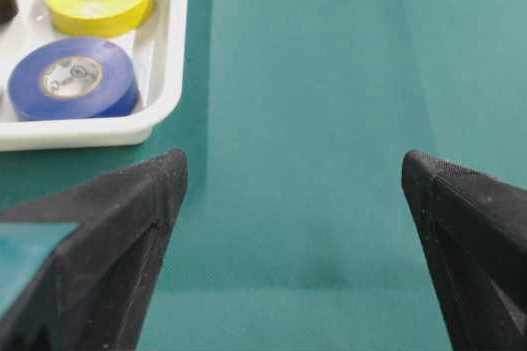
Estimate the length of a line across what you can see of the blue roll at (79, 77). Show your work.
Actual size: about 7.5 cm
Edges: (9, 82), (134, 74)
Size in the image = sqrt((134 - 9)^2 + (82 - 74)^2) = 125 px
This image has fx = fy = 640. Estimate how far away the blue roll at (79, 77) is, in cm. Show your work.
Distance = focal length * actual size / size in the image = 640 * 7.5 / 125 = 38.4 cm
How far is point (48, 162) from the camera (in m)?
0.371
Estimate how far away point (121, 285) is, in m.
0.134
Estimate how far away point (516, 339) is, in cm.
12.1
